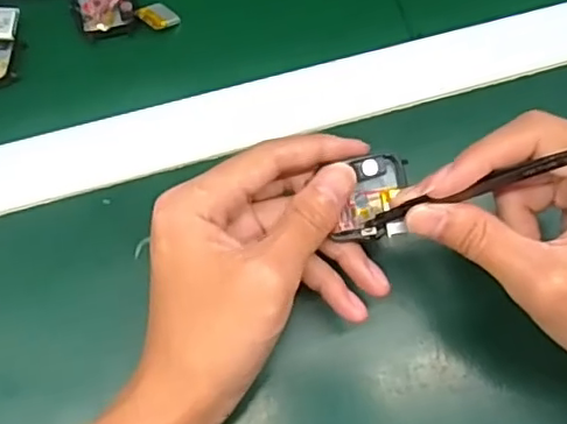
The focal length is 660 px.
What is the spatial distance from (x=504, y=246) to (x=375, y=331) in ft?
0.361

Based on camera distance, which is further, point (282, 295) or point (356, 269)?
point (356, 269)

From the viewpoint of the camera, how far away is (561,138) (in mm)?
251

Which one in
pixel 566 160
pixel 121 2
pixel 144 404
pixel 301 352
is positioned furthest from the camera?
pixel 121 2

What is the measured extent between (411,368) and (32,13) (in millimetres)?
300

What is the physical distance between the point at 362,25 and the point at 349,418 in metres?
0.232

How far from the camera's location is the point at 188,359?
0.273 meters

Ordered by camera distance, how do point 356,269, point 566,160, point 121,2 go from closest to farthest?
point 566,160
point 356,269
point 121,2

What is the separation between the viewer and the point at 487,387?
339mm

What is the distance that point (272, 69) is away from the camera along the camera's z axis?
1.351 ft

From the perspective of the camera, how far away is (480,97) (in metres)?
0.384

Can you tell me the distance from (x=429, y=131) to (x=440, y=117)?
1.1 cm

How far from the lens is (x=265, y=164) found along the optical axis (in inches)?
11.52

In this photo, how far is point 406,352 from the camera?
1.139ft

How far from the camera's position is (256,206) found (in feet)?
1.041

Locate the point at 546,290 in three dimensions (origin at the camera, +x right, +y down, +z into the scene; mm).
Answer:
(100, 29, 253)

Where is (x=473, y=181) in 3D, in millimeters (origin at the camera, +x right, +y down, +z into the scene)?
(77, -13, 263)

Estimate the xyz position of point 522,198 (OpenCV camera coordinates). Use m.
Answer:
(0.106, -0.006, 0.288)

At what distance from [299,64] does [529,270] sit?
0.212 metres

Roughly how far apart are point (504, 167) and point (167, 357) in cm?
15.5

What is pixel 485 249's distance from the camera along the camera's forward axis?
271 millimetres

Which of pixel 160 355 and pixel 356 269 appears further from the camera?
pixel 356 269

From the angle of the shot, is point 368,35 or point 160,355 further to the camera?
point 368,35
